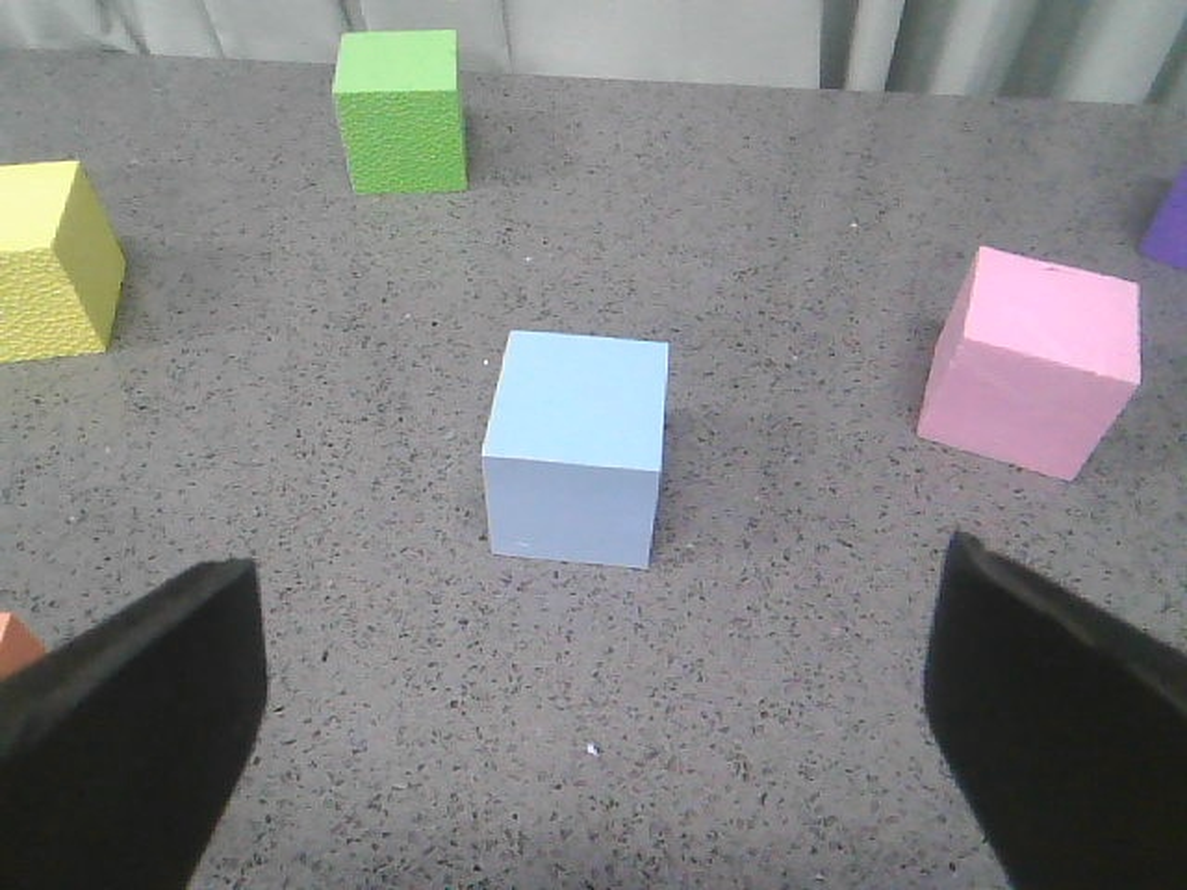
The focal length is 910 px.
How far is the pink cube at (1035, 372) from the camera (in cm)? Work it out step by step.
True span ≈ 8.1 cm
Opposite edges: (1010, 462), (1065, 267)
Span in pixels = √((1065 - 1010)² + (462 - 267)²) = 203 px
Distance from the camera = focal length · true span / span in pixels = 910 · 8.1 / 203 = 36.3 cm
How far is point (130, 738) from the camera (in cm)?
7.3
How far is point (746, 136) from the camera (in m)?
0.542
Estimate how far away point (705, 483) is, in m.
0.371
